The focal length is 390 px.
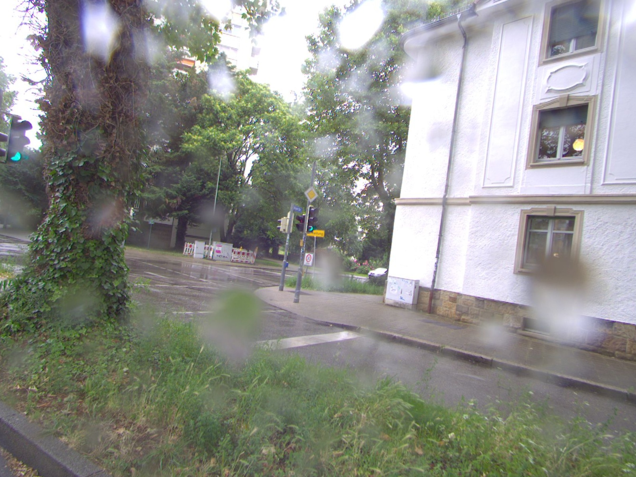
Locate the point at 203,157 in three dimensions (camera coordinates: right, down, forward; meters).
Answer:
(-9.49, -6.47, 32.32)

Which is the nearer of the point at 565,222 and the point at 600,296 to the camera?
the point at 600,296

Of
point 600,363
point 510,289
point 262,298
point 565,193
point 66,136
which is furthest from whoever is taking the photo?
point 66,136

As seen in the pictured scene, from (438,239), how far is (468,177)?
2.20 meters

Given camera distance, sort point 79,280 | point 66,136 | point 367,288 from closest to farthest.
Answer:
point 79,280, point 367,288, point 66,136

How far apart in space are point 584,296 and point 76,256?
1151cm

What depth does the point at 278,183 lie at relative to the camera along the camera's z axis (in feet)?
129

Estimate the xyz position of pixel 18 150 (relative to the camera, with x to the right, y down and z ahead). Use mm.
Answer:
(-5339, -1511, 6805)

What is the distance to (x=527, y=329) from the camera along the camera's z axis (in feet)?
37.2

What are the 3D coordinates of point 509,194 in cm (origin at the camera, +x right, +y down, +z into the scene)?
(574, -126, 1205)

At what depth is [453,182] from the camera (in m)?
13.7

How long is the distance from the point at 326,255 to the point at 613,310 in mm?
45259

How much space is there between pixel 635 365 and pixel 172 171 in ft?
103

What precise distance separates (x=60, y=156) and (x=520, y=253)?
1282 inches

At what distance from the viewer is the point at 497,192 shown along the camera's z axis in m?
12.3

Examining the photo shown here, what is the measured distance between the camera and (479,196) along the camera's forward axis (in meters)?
12.6

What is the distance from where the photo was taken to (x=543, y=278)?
11.2 meters

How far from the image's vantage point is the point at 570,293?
10689 millimetres

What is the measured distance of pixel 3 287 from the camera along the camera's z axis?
756 cm

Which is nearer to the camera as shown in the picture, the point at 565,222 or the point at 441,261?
the point at 565,222

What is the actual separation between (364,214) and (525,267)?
11.2 meters

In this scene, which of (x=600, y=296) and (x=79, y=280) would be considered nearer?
(x=79, y=280)

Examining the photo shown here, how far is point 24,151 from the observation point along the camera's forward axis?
685 cm
